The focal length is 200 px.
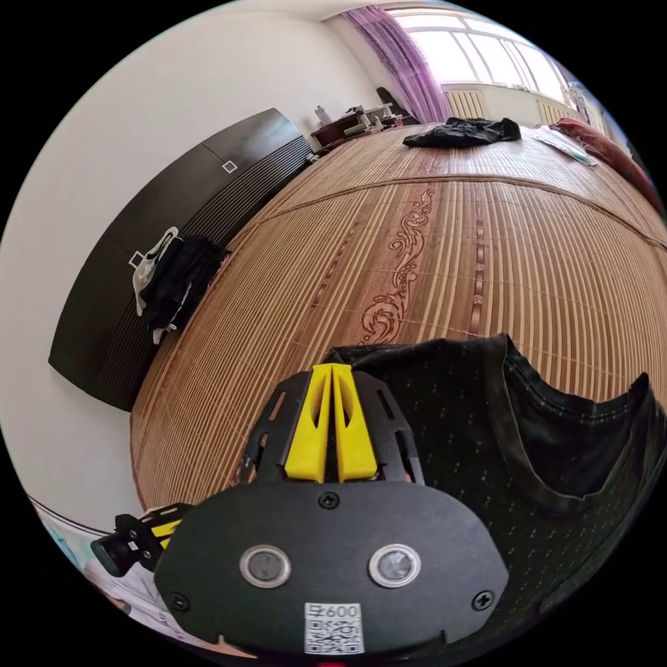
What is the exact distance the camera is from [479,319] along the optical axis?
6.92 inches

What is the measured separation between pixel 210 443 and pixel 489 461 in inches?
16.31

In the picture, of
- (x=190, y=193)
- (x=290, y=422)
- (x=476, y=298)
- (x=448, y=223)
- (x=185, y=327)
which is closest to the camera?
(x=290, y=422)

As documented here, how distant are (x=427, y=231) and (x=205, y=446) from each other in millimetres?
542

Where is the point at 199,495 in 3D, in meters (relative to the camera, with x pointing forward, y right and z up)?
(0.238, -0.257, -0.303)

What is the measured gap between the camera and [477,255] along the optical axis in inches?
8.05

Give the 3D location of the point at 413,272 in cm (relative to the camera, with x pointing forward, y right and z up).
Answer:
(24.4, 10.6, 8.2)

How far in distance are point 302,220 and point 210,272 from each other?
0.438m

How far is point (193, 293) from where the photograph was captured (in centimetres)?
62.8

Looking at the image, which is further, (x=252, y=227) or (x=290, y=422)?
(x=252, y=227)

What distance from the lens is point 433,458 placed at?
0.134 meters

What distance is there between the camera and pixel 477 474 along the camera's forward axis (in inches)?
4.28

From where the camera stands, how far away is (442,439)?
139 millimetres

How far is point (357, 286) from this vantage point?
28.2cm

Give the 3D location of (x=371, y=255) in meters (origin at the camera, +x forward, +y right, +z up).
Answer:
(0.295, 0.060, 0.123)

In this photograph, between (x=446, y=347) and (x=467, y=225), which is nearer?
(x=446, y=347)

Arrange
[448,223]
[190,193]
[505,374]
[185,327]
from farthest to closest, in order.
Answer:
[190,193]
[185,327]
[448,223]
[505,374]

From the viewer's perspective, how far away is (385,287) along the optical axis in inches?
10.08

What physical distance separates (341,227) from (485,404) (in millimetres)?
392

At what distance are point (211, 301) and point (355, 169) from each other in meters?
0.682

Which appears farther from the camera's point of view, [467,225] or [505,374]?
[467,225]

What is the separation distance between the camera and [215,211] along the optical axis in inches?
37.79

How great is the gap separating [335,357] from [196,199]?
1.330 m
